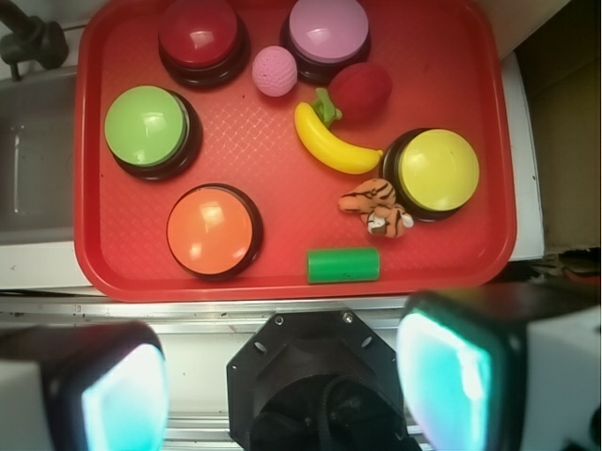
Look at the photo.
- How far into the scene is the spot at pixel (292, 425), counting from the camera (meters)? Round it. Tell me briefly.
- The range from the camera to the spot at pixel (292, 425) is 0.19 meters.
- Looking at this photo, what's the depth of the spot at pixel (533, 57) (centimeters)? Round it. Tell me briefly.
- The camera is separated from the spot at pixel (533, 57) by 29 centimeters.
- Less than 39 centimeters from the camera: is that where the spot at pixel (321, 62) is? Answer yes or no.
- yes
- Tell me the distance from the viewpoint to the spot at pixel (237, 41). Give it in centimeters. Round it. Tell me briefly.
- The spot at pixel (237, 41) appears at a camera distance of 27 centimeters.
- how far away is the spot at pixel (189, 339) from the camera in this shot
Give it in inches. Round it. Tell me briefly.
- Relative to the camera, the spot at pixel (189, 339) sits at a depth of 11 inches.
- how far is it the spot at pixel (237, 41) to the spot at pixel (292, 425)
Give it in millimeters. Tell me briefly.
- Going straight from the spot at pixel (237, 41) to the spot at pixel (292, 425) covers 307 millimeters.
